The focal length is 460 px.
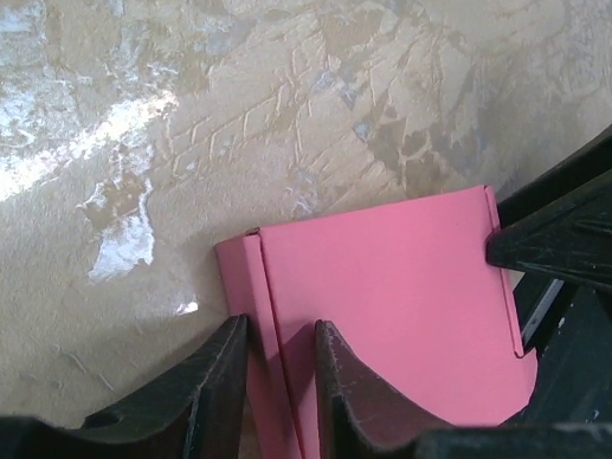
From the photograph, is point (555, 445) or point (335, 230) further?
point (335, 230)

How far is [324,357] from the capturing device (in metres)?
0.11

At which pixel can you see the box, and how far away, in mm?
[393, 286], 169 mm

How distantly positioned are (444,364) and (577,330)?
0.15 m

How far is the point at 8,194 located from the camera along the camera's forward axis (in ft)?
0.42

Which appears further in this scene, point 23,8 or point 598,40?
point 598,40

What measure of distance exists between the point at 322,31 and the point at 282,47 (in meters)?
0.02

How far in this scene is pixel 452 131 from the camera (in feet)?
0.78

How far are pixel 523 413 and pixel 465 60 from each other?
192 millimetres

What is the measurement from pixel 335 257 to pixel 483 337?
84 millimetres

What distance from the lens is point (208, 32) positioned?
168mm

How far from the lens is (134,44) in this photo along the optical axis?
0.499 ft

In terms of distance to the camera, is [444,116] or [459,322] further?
[444,116]

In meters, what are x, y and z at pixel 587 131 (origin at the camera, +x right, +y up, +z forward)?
(0.195, 0.068, 0.321)

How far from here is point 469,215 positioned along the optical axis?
0.20 metres

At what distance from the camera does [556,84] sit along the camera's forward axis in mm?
303

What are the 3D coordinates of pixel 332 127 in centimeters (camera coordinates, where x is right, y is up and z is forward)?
(1.1, 4.2, 19.4)

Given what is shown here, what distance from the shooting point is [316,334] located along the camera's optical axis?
0.432 ft
